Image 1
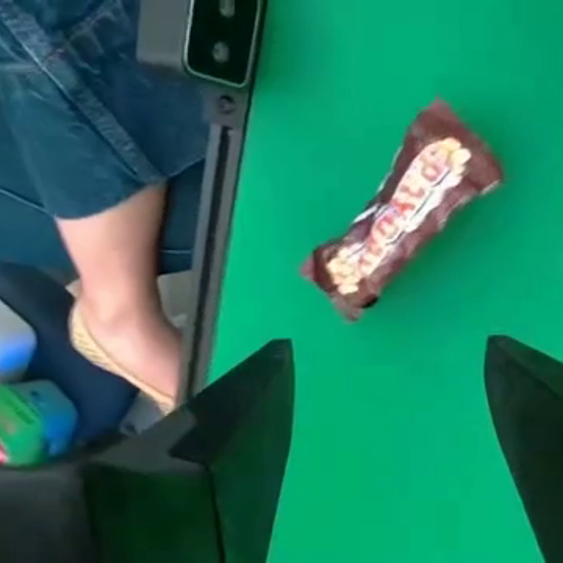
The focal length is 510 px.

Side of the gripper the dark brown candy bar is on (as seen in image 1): right
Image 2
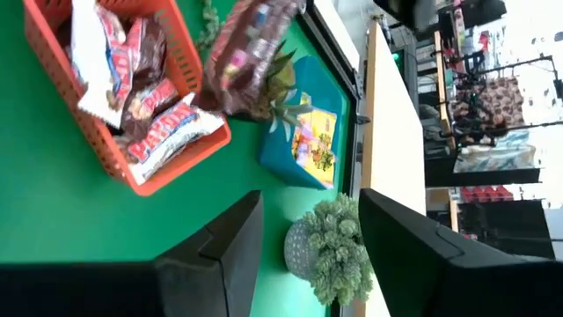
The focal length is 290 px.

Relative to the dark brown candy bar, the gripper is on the right.
